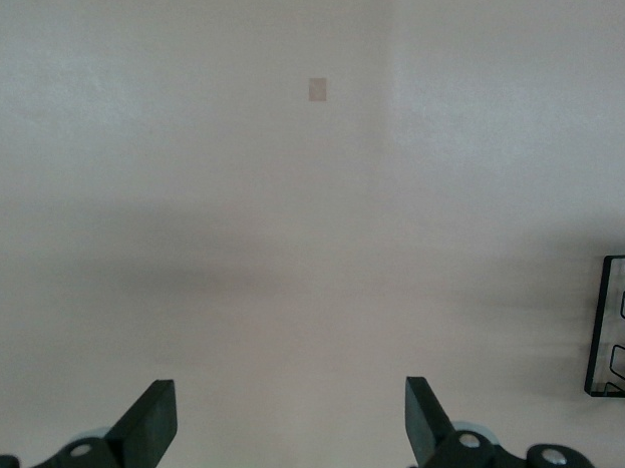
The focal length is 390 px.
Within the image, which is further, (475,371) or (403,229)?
(475,371)

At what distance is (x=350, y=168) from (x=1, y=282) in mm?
541

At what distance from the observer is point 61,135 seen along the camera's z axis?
0.538 meters

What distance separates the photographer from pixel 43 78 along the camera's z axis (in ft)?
1.721

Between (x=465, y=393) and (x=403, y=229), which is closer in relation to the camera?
(x=403, y=229)

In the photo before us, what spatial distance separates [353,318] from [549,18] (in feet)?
1.592

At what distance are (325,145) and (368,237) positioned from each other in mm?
143

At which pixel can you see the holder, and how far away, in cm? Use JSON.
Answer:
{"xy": [610, 330], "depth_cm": 58.1}

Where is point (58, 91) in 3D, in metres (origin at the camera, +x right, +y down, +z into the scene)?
(-0.343, -0.193, 0.527)

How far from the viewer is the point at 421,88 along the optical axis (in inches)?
20.56

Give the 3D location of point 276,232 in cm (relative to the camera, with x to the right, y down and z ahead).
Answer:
(-5.2, -0.1, 56.1)

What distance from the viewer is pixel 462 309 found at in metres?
0.580

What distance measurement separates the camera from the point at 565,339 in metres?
0.587

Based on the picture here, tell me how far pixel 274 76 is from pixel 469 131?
0.275 metres

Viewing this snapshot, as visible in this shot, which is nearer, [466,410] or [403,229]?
[403,229]

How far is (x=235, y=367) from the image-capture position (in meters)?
0.600

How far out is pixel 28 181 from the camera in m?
0.550

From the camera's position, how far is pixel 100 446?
106 mm
